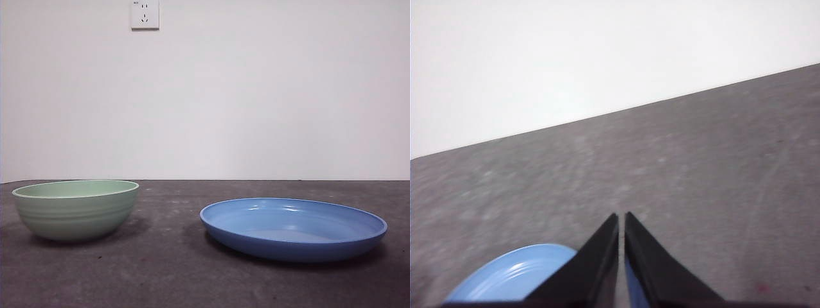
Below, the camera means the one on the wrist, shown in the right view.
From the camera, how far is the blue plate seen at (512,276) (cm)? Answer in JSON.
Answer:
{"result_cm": 37.1}
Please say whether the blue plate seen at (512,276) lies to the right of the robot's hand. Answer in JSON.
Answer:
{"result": false}
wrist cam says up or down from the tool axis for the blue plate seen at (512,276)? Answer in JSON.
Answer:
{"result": "down"}
